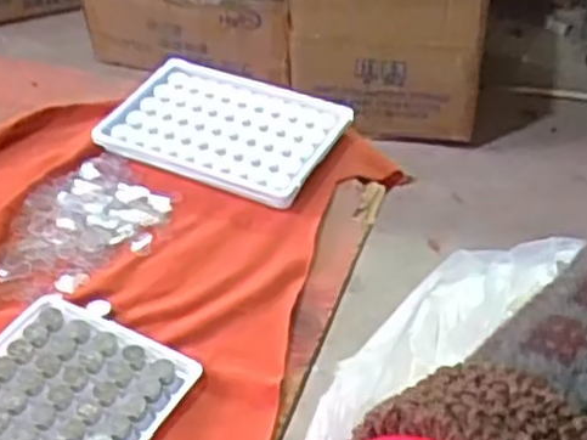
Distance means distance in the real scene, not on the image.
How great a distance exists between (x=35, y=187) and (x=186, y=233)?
3.69 inches

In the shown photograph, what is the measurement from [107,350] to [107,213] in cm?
10.1

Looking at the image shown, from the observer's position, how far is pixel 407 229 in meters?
1.22

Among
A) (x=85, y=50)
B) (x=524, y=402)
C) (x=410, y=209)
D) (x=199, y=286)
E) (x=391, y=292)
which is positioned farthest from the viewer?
(x=85, y=50)

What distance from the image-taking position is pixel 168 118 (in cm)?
53.1

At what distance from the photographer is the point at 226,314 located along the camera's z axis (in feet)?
1.38

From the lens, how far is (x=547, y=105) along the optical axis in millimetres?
1472

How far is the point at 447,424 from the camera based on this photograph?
0.866 feet

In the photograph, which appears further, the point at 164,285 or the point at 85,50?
the point at 85,50

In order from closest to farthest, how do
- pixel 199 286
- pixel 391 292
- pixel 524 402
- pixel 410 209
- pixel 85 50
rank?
pixel 524 402 → pixel 199 286 → pixel 391 292 → pixel 410 209 → pixel 85 50

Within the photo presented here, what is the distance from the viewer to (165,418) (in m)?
0.38

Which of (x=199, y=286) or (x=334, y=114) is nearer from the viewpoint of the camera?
(x=199, y=286)

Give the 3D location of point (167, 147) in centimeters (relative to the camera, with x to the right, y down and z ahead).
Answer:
(-7.4, -4.2, 50.6)

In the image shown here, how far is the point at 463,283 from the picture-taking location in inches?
32.52

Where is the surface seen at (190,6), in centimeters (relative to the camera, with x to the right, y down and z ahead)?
(-17.7, -36.5, 148.6)

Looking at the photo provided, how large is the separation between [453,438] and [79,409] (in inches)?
6.95

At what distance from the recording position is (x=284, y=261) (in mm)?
445

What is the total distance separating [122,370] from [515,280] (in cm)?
55.2

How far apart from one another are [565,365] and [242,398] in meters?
0.14

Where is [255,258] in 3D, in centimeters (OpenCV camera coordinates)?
(-2.0, 2.0, 44.9)

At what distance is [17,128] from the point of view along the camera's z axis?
1.749 ft

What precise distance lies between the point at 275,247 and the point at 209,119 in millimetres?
113

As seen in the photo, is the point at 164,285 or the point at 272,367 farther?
the point at 164,285
